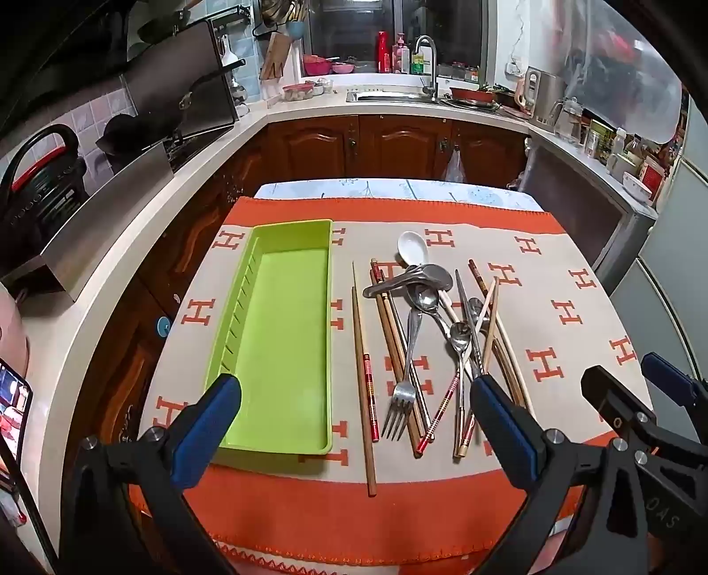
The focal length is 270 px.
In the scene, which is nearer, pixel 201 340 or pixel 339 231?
pixel 201 340

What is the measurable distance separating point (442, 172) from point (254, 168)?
75.7 cm

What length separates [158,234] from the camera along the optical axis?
0.36 m

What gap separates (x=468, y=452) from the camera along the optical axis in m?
0.21

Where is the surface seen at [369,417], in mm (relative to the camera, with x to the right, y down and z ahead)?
(16, 111, 240)

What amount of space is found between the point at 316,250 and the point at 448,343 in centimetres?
22.9

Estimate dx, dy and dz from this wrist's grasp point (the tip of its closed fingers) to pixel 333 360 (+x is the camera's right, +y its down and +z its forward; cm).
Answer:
(-1.9, 3.0, 15.3)

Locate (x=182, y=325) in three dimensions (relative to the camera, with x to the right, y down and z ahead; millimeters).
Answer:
(-228, 35, 315)

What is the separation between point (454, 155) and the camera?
955 millimetres

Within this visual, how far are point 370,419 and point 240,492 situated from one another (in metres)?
0.14

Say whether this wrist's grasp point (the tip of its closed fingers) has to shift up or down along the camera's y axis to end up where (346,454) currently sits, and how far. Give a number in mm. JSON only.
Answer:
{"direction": "down", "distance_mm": 106}

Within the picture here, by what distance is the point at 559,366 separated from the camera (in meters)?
0.26

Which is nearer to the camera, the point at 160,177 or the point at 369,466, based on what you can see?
the point at 369,466

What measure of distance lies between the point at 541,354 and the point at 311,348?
0.28 m

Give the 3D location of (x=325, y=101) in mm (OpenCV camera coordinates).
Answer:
(-116, -838, 931)

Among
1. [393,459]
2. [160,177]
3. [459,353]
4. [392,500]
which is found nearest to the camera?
[392,500]

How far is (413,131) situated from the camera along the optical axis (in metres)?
0.90

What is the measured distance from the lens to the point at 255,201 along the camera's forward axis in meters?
0.49

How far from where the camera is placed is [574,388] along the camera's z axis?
0.24m

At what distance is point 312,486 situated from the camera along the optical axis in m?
0.20

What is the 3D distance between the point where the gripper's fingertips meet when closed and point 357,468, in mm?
140

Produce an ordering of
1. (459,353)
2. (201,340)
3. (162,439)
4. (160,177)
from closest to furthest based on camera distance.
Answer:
(162,439)
(459,353)
(201,340)
(160,177)

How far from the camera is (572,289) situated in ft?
1.11

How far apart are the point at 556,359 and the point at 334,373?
0.28 meters

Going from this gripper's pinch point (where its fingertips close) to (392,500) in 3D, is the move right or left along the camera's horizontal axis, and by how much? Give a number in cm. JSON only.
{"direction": "right", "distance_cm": 3.5}

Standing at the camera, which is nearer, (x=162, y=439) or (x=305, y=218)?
(x=162, y=439)

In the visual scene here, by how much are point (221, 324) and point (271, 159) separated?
941mm
